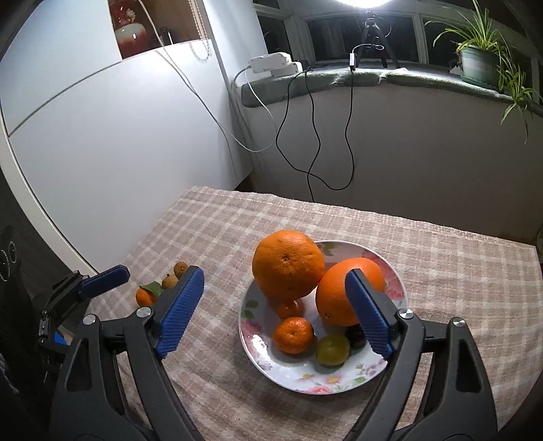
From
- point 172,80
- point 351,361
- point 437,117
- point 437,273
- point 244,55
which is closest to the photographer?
point 351,361

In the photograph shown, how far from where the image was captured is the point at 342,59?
0.958 m

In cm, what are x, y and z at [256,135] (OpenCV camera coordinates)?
(-5.6, -26.2, 65.7)

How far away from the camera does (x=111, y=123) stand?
0.316 m

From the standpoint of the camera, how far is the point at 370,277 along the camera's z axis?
168 millimetres

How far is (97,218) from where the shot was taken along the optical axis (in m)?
0.332

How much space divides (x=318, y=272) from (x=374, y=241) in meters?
0.124

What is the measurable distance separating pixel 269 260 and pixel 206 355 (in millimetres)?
146

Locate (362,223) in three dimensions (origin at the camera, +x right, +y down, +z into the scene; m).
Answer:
(0.137, 0.014, 0.299)

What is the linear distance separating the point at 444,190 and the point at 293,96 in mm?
501

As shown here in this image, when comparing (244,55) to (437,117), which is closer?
(437,117)

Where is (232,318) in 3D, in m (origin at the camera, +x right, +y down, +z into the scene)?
(-0.051, 0.130, 0.236)

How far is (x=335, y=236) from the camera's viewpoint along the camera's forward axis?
29.5 cm

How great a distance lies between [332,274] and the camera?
0.603 feet

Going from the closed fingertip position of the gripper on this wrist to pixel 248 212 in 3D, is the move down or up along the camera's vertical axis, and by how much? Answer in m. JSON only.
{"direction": "up", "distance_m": 0.040}

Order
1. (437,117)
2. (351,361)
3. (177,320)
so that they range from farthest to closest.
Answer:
1. (437,117)
2. (351,361)
3. (177,320)

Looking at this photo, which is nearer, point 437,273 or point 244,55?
point 437,273

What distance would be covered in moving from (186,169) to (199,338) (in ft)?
1.456

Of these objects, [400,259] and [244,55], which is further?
[244,55]

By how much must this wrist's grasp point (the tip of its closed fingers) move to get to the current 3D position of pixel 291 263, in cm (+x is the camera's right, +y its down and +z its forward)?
(1.6, 1.0, 6.2)

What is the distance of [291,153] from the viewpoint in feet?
2.054

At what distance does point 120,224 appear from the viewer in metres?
0.385

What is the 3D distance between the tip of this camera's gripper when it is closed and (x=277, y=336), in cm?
9.1

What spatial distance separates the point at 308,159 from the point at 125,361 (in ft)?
2.143

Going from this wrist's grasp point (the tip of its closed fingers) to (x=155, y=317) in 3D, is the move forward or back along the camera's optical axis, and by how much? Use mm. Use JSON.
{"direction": "back", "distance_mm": 62}

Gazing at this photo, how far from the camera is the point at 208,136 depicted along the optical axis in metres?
0.572

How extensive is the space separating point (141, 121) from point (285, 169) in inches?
18.50
